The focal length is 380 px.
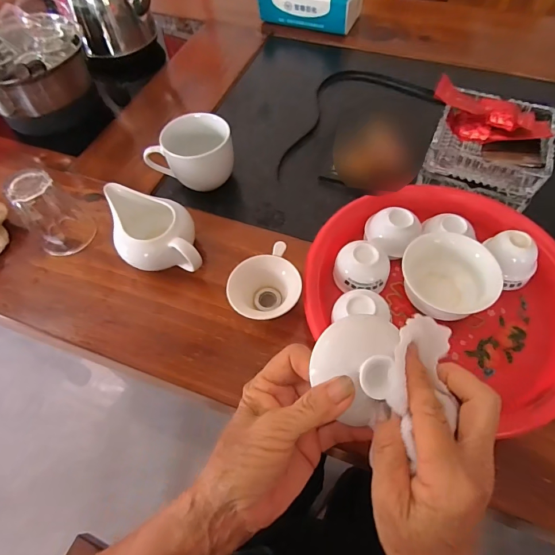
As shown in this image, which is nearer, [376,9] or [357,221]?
[357,221]

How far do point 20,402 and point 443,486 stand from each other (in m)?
1.228

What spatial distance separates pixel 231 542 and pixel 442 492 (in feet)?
0.432

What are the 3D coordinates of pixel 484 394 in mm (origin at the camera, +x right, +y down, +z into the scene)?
(121, 69, 219)

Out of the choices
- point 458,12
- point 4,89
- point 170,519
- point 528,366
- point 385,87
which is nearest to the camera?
point 170,519

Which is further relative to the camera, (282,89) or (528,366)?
(282,89)

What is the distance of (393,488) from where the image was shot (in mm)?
214

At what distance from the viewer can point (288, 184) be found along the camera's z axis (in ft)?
1.569

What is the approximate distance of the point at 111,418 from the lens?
1031 mm

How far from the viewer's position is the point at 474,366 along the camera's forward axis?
0.333 m

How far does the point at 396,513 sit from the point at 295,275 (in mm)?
202

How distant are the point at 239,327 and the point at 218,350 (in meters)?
0.030

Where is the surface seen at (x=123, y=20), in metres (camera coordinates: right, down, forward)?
(-0.238, -0.400, 0.601)

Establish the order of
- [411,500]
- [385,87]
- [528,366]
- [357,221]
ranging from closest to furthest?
[411,500] → [528,366] → [357,221] → [385,87]

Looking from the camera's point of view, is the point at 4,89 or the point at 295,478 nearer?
the point at 295,478

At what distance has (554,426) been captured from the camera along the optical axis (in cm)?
30.8

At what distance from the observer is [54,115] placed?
553mm

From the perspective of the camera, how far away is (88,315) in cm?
39.0

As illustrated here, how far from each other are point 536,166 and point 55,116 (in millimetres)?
620

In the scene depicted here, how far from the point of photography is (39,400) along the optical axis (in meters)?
1.101

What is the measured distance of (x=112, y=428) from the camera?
1018 mm

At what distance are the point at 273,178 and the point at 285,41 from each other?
341mm

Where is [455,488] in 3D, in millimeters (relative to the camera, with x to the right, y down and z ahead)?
(92, 109, 194)
